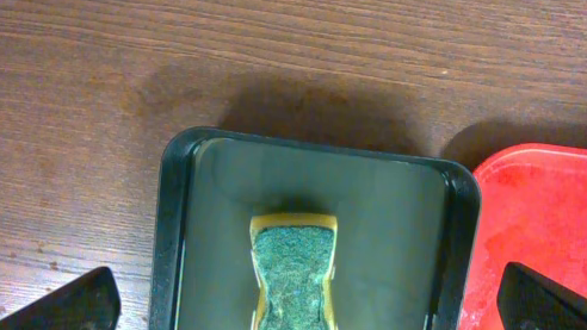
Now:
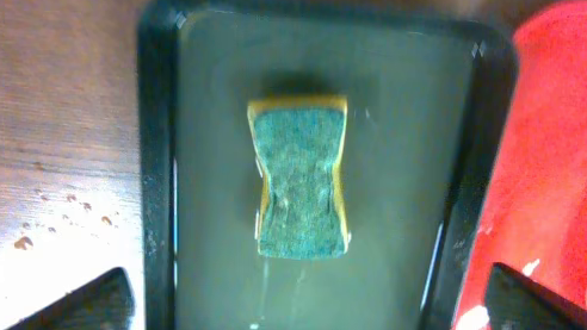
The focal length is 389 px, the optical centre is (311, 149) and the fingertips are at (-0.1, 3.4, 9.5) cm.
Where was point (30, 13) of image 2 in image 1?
[69, 134]
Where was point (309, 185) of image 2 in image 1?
[302, 295]
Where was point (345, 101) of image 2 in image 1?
[335, 221]
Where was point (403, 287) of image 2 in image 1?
out of view
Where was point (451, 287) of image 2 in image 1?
out of view
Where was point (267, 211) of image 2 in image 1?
[263, 318]
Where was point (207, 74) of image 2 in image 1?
[216, 191]
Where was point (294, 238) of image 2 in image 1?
out of view
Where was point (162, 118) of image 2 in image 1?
[175, 231]
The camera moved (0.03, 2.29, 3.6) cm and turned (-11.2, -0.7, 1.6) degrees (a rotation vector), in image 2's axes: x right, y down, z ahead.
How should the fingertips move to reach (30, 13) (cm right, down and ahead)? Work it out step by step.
In image 1: (69, 134)
Lens distortion: small
With the camera's turn undone = (69, 134) rotated by (11.2, 0.7, -1.6) degrees = (68, 64)
Parallax in y = 64 − 13 = 51 px
Pixels from centre = 64 − 149 = -85 px
Depth = (focal length × move down − pixels from centre × move ahead) ÷ parallax = (389 × 2.29 − (-85) × 3.6) ÷ 51 = (890.81 − (-306)) ÷ 51 = 1196.81 ÷ 51 = 23.5 cm
Right of the camera ≈ -17.3 cm
Down from the camera ≈ -8.4 cm
From the fingertips = (right, down, depth) − fingertips = (-17.3, -8.4, 23.5) − (-0.1, 3.4, 9.5) = (-17.2, -11.8, 14.0) cm
Would the fingertips close on that exact spot? no
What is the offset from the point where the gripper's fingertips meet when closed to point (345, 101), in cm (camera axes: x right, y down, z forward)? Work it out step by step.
In image 1: (335, 221)
Lens distortion: small
With the camera's turn undone = (335, 221) rotated by (11.2, 0.7, -1.6) degrees = (340, 143)
Parallax in y = 143 − 101 = 42 px
Pixels from centre = 143 − 149 = -6 px
Depth = (focal length × move down − pixels from centre × move ahead) ÷ parallax = (389 × 2.29 − (-6) × 3.6) ÷ 42 = (890.81 − (-21.6)) ÷ 42 = 912.41 ÷ 42 = 21.7 cm
Right of the camera = (x − centre x) × depth ÷ focal length = (345 − 311) × 21.7 ÷ 389 = 1.9 cm
Down from the camera = (y − centre y) × depth ÷ focal length = (101 − 149) × 21.7 ÷ 389 = -2.7 cm
From the fingertips = (right, down, depth) − fingertips = (1.9, -2.7, 21.7) − (-0.1, 3.4, 9.5) = (2.0, -6.1, 12.2) cm
Would the fingertips close on that exact spot? no
